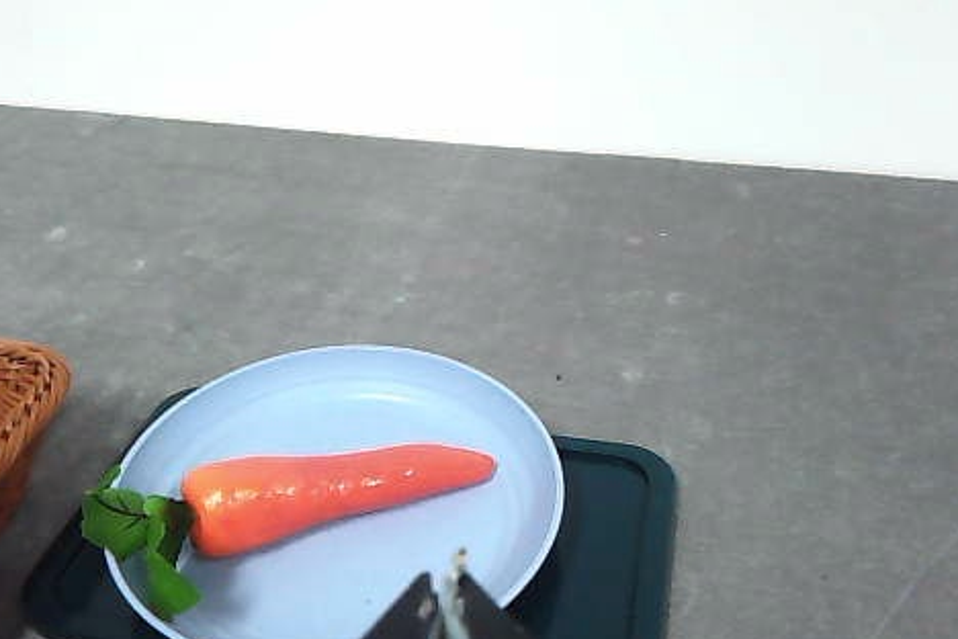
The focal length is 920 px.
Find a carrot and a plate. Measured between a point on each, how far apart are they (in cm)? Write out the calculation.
Carrot: pixel (250, 502), depth ≈ 38.5 cm
Plate: pixel (287, 607), depth ≈ 38.4 cm
Offset in the image plane ≈ 4.6 cm
Depth offset = 38.5 − 38.4 = 0.1 cm
Straight-line distance = √(offset in the image plane² + depth offset²) = √(4.6² + 0.1²) = 4.6 cm
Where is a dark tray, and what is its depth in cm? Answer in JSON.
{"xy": [592, 605], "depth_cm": 38.3}
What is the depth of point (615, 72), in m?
0.68
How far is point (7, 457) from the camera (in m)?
0.38
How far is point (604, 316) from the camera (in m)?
0.55
